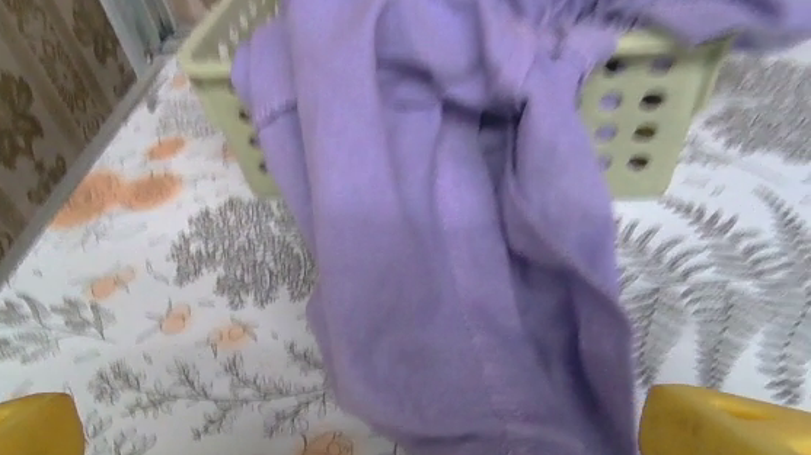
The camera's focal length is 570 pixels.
Q: Measured from the gripper's fingertips, which is farther: the purple cloth at pixel [411, 82] or the pale green basket at pixel [641, 101]?
A: the pale green basket
Q: Is it necessary for the fabric at pixel [152, 307] to move right to become aligned with the motionless gripper? Answer yes or no.
A: yes
Q: Down or up in the picture: which way must the purple cloth at pixel [411, 82] go to end up at the fabric at pixel [152, 307]?
A: down
